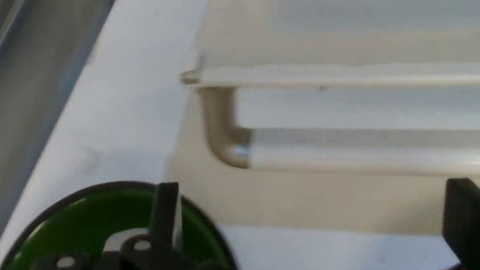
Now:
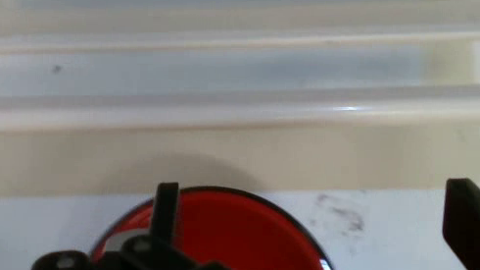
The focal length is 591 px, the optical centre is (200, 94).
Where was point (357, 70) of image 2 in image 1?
out of view
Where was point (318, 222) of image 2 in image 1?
out of view
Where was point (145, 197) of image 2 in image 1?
[434, 240]
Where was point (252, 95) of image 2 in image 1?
out of view
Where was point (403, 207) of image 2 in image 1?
out of view
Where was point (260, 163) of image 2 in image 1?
out of view
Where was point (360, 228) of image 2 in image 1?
out of view
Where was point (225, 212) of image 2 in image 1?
out of view
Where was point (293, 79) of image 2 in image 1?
out of view
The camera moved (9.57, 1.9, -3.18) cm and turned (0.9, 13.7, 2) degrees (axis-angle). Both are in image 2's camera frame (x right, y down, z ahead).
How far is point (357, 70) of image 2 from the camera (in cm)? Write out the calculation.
Match in image 1: out of view, so can't triangulate
Depth by eye: about 44.6 cm
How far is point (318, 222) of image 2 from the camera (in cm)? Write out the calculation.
Match in image 1: out of view, so can't triangulate
Depth by eye: about 41.7 cm
